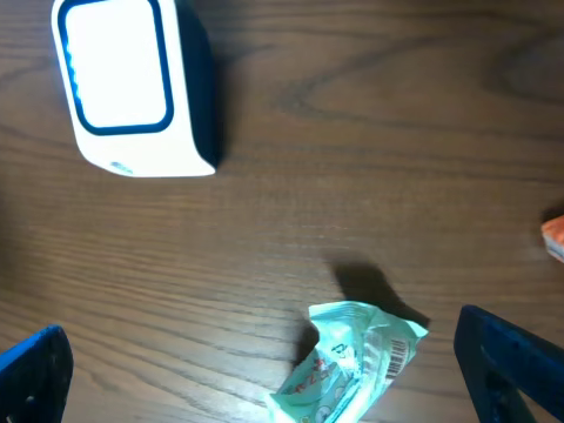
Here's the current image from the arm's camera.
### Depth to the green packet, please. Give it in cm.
23.4 centimeters

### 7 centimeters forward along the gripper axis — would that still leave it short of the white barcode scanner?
Yes

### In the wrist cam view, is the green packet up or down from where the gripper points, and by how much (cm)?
11.9 centimeters down

